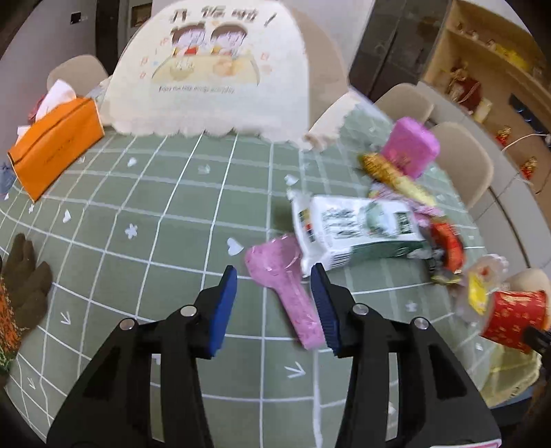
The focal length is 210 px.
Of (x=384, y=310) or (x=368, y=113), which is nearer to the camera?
(x=384, y=310)

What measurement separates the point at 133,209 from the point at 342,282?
213mm

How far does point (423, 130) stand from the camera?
0.832 feet

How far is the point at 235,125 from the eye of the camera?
0.270m

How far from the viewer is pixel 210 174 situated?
22.3 cm

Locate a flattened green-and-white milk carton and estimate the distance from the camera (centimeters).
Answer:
(358, 231), 18.0 centimeters

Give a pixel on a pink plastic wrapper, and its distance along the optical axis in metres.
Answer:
[286, 289], 0.163 metres

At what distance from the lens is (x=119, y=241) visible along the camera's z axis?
0.508 feet

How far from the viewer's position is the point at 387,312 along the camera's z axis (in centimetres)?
16.8

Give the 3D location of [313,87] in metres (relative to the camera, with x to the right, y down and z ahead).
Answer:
(0.089, -0.297, 0.399)

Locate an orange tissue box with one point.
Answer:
(57, 152)

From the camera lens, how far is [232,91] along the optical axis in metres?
0.260

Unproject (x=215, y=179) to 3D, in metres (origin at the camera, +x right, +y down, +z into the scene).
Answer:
(-0.063, -0.044, 0.220)

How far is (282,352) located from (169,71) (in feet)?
1.212

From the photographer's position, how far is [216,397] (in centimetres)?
10.4

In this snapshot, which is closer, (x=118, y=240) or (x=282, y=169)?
(x=118, y=240)

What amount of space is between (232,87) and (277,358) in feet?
1.066

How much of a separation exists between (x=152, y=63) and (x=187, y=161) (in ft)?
0.618

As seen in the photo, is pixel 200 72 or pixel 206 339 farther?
pixel 200 72

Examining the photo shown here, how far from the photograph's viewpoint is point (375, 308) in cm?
16.9
